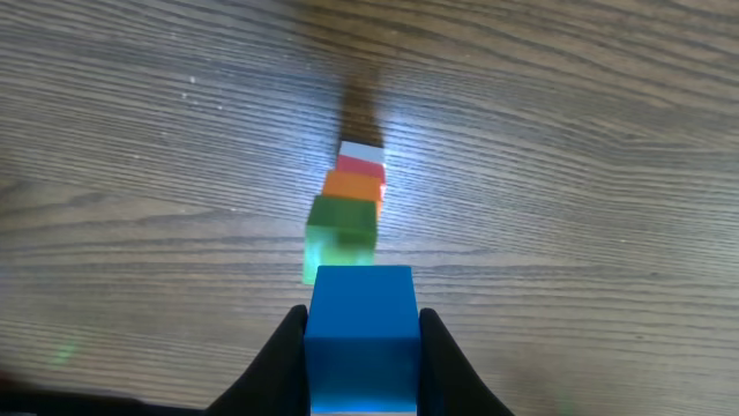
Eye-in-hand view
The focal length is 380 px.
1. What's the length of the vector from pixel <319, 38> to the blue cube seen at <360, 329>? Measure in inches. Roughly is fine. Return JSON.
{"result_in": 7}
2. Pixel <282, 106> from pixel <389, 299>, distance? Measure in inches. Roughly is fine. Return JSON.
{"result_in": 6}
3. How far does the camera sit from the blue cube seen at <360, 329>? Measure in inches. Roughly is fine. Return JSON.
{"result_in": 3}
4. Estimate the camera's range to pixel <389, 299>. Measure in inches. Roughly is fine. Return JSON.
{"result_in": 4}
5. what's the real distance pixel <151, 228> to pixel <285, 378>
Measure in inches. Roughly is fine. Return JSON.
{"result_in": 9}
